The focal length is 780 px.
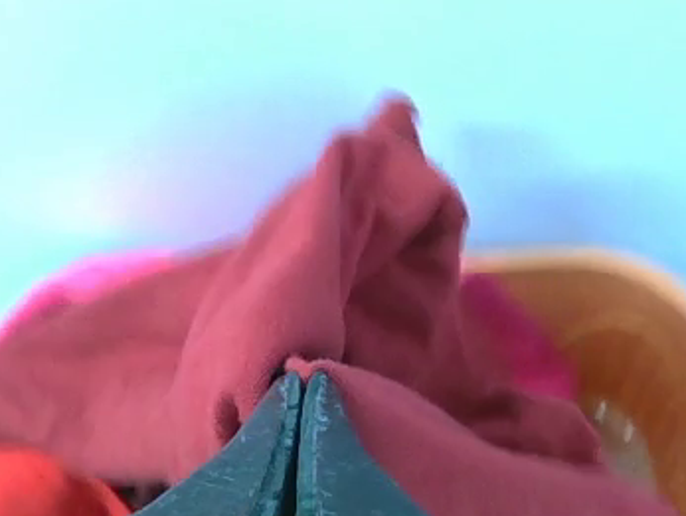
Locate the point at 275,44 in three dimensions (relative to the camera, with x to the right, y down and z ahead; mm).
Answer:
(-29, -92, 341)

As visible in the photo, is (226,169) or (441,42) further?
(226,169)

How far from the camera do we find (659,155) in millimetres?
396

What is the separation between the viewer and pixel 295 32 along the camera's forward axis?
1.101 ft

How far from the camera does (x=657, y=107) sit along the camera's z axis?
0.37m

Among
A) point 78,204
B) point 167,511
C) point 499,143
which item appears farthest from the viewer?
point 78,204

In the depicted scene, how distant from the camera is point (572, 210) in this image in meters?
0.43

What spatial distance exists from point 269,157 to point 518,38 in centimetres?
13.6

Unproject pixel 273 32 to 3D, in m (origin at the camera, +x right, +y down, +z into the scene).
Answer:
(-0.030, -0.096, 0.336)

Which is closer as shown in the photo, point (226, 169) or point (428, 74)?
point (428, 74)

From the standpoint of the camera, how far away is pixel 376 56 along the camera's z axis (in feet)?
1.13

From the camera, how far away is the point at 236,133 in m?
0.39

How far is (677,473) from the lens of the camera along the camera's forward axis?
42.6 centimetres

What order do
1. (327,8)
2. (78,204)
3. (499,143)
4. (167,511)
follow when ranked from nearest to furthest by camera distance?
(167,511) → (327,8) → (499,143) → (78,204)

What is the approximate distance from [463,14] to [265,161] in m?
0.13

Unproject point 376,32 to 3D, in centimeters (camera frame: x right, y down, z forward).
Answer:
(1.4, -9.5, 33.5)

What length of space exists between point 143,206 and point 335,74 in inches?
5.72

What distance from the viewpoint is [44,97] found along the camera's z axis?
36.9cm

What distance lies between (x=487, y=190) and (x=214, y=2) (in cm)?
17.7

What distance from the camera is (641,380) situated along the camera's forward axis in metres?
0.45

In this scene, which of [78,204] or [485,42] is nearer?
[485,42]

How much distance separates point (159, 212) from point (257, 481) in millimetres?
365

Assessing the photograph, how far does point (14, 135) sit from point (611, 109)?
29.2 centimetres
